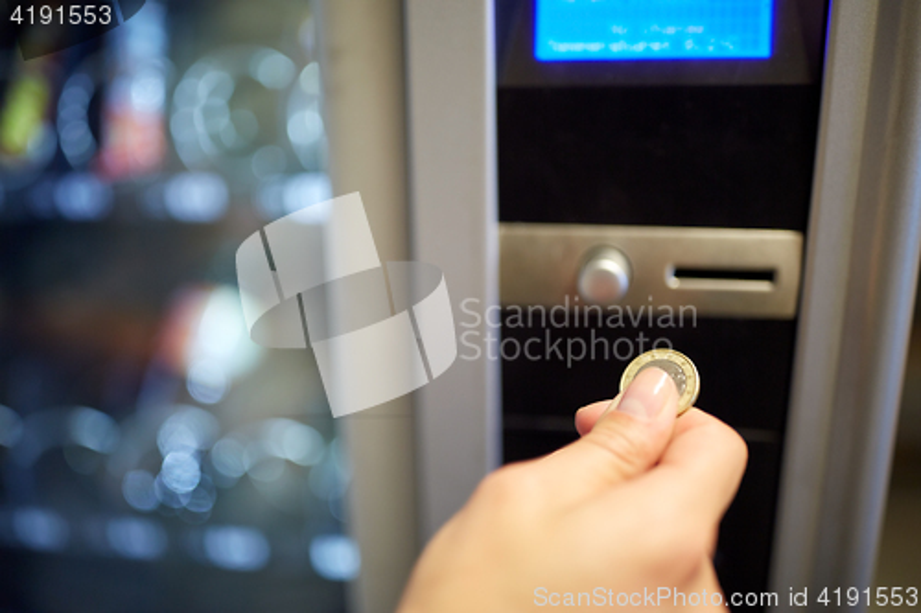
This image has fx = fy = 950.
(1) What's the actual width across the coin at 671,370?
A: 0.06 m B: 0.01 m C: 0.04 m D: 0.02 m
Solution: D
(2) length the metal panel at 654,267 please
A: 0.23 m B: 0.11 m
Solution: B
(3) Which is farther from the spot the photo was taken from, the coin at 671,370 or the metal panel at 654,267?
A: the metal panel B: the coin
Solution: A
